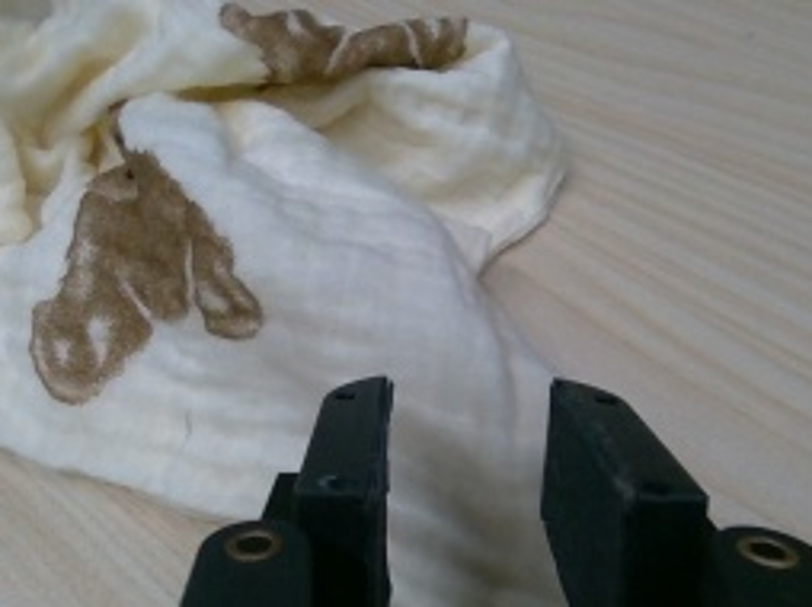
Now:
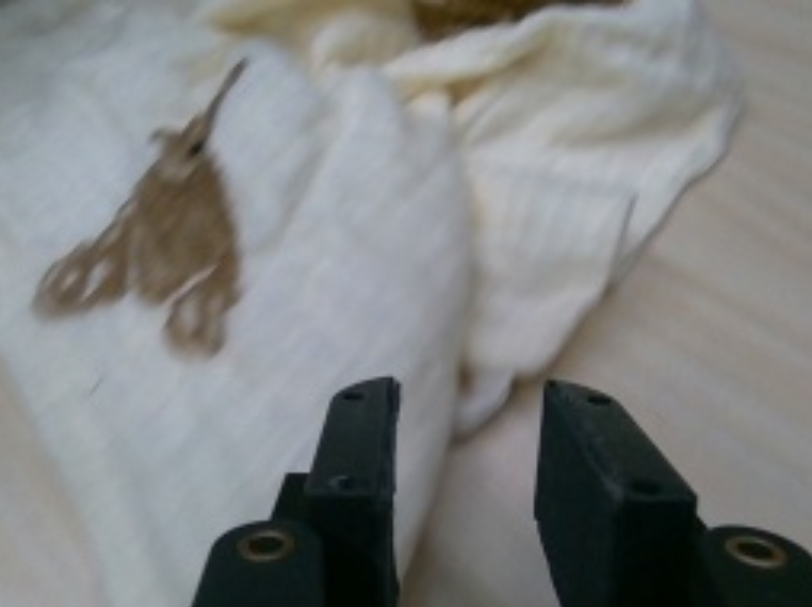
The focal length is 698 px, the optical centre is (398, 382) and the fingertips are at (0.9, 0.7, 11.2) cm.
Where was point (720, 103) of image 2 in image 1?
[539, 169]
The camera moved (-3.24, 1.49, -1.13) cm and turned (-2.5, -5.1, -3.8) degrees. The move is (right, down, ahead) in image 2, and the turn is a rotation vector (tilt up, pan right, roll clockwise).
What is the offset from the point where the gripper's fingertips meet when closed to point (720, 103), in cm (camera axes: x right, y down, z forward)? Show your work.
Same point in image 1: (539, 169)
Lens distortion: small
Corrected for the turn = (539, 169) rotated by (2.5, 5.1, 3.8) degrees = (623, 142)
Shift in x = 623 - 720 = -97 px
Pixels from centre = 623 - 398 = 225 px
Depth = (focal length * move right - pixels from centre * move ahead) / shift = (698 * (-3.24) - 225 * (-1.13)) / (-97) = (-2261.52 - (-254.25)) / (-97) = -2007.27 / (-97) = 20.7 cm
Right of the camera ~ 9.7 cm
Down from the camera ~ -8.4 cm
From the fingertips = (right, down, depth) - fingertips = (9.7, -8.4, 20.7) - (0.9, 0.7, 11.2) = (8.8, -9.1, 9.5) cm
Between the fingers? no
